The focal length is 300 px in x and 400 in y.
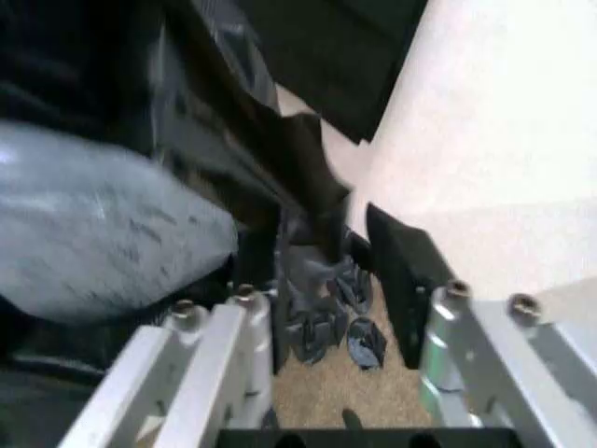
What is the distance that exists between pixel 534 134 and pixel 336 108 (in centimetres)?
21.2

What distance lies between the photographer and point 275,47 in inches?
14.14

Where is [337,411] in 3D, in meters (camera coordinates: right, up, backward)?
(0.062, -0.196, -0.425)

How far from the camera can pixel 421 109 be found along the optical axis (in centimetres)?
35.4

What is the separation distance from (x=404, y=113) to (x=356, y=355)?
274mm

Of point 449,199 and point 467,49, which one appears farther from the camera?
point 449,199

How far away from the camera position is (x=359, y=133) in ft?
1.202

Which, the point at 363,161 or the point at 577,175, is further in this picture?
the point at 363,161

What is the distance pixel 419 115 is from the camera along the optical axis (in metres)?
0.358

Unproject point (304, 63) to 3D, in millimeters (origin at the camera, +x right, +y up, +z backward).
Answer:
(13, 143, -354)

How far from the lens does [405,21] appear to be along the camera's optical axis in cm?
28.3

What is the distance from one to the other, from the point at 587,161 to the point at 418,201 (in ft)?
0.570

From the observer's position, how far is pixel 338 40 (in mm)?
321

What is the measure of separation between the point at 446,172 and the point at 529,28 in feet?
0.454

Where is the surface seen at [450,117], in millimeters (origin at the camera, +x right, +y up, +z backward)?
(179, 94, -343)

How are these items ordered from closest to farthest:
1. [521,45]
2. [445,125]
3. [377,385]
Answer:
[521,45] → [445,125] → [377,385]

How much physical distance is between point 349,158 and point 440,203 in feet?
0.438

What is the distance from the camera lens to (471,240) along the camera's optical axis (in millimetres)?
414

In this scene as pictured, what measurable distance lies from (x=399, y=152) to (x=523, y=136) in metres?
0.132

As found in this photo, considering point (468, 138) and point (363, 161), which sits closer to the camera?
point (468, 138)

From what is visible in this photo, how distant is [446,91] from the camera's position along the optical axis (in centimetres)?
33.1

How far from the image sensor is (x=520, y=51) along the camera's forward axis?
284mm

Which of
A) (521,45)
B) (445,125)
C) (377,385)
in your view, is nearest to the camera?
(521,45)
